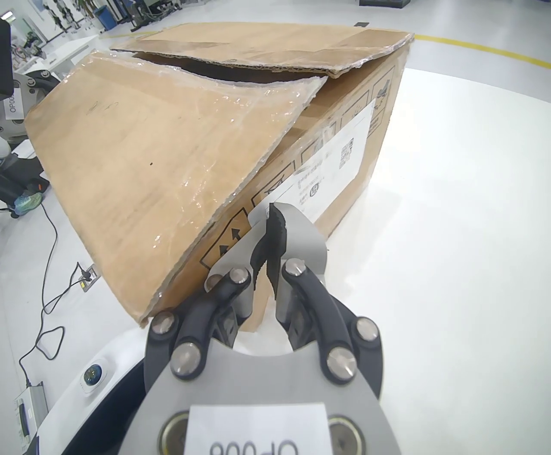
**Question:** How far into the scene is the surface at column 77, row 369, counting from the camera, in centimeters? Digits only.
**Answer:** 84.0

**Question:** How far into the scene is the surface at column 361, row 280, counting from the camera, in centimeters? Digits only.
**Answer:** 21.1

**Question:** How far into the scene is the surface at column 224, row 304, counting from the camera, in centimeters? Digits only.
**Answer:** 7.5

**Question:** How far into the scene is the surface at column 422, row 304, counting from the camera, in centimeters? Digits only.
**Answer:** 18.8

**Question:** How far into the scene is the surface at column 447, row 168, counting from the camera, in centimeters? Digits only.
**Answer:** 24.8

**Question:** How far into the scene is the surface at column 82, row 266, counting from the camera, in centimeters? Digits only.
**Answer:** 112.2

